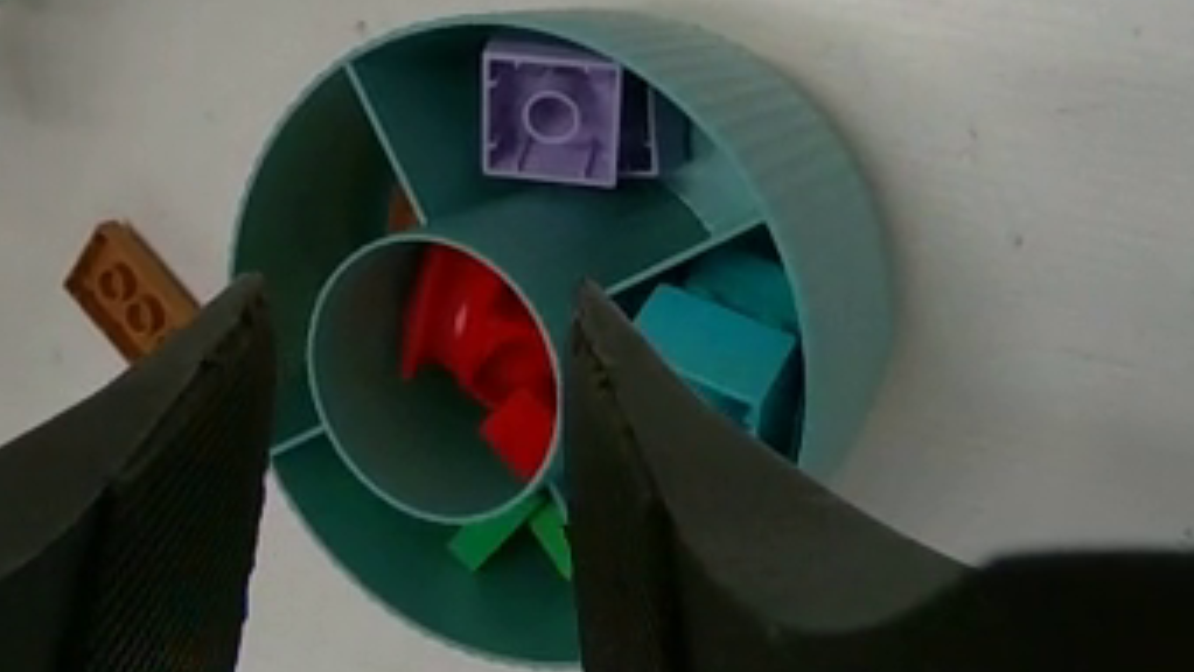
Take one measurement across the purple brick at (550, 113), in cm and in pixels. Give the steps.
True size: about 3.3 cm
Edge pixels: (483, 108), (623, 119)
Size in pixels = sqrt((623 - 483)^2 + (119 - 108)^2) = 140 px
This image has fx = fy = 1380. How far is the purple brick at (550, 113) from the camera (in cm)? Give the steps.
Distance = focal length * true size / size in pixels = 1380 * 3.3 / 140 = 32.5 cm
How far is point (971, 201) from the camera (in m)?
0.342
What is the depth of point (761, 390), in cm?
27.1
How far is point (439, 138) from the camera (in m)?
0.327
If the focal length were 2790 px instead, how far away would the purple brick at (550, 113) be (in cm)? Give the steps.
Distance = focal length * true size / size in pixels = 2790 * 3.3 / 140 = 65.8 cm
